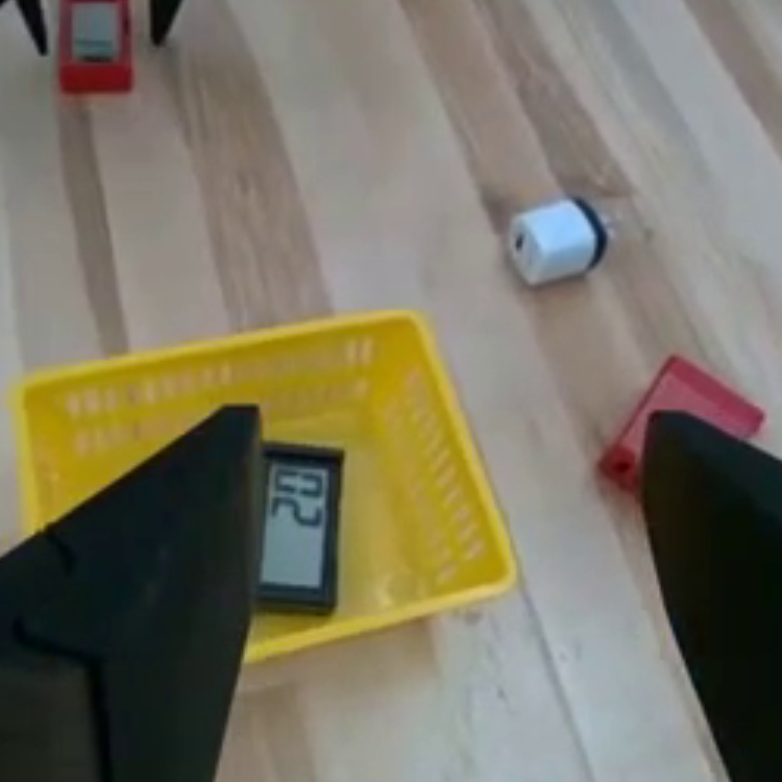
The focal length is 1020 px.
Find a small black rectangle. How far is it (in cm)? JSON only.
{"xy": [301, 492], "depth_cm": 37.6}
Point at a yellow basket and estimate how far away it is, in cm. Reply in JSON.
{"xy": [342, 376], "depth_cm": 40.3}
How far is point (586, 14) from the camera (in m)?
0.59
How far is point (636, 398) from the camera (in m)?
0.45
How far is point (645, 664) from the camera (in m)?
0.38
